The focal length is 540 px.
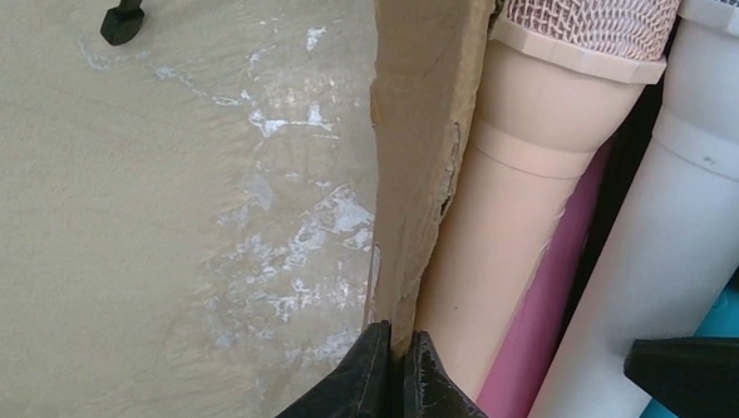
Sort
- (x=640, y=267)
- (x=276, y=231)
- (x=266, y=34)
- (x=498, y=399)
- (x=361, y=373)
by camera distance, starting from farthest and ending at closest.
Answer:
(x=276, y=231) > (x=266, y=34) > (x=498, y=399) > (x=640, y=267) > (x=361, y=373)

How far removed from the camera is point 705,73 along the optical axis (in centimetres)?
11.5

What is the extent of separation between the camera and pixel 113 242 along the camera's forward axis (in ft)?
1.006

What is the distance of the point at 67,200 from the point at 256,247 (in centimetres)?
10.2

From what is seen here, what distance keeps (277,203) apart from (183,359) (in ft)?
0.360

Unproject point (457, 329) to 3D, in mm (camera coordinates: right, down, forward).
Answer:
(28, 38, 169)

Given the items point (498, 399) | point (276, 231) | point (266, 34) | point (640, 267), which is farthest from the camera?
point (276, 231)

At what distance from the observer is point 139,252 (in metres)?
0.306

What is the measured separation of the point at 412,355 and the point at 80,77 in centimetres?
25.1

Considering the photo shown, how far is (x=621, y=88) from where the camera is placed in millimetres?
122

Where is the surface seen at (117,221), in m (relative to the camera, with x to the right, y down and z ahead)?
(-0.133, 0.007, 0.304)

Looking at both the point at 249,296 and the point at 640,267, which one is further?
the point at 249,296

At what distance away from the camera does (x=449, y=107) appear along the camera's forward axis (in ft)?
0.400

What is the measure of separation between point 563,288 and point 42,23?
27.3 cm

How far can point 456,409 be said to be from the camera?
3.26 inches

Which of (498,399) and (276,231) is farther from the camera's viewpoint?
(276,231)

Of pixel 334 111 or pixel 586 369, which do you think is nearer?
pixel 586 369

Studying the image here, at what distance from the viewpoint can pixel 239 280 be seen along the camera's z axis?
1.000 feet

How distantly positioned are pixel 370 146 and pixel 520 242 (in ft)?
0.468

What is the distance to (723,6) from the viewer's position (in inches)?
4.25

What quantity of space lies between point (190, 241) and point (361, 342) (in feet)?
0.666

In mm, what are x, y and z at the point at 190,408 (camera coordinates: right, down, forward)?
(-106, 119, 326)

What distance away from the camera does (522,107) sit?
0.422 feet
